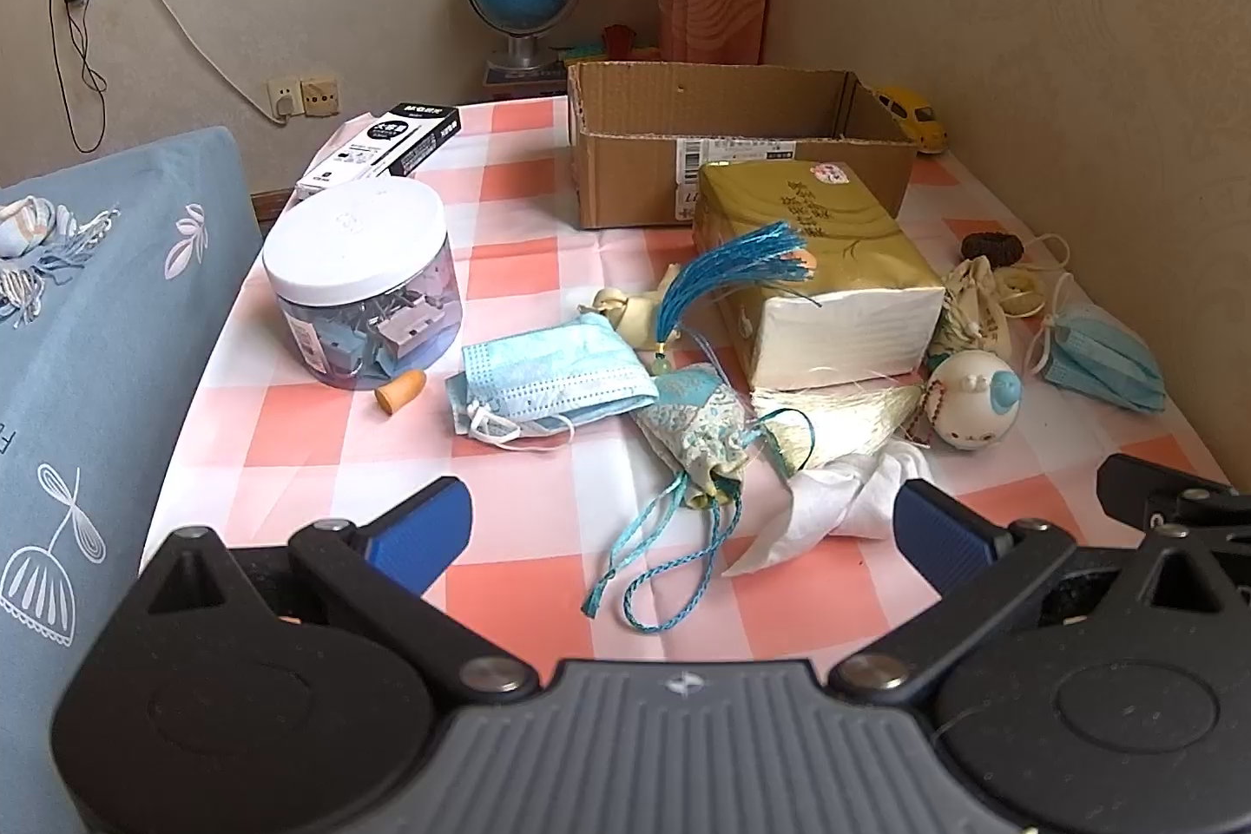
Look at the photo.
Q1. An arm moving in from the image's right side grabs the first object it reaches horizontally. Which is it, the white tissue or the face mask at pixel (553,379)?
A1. the white tissue

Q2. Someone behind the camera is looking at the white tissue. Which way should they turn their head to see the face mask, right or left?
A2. left

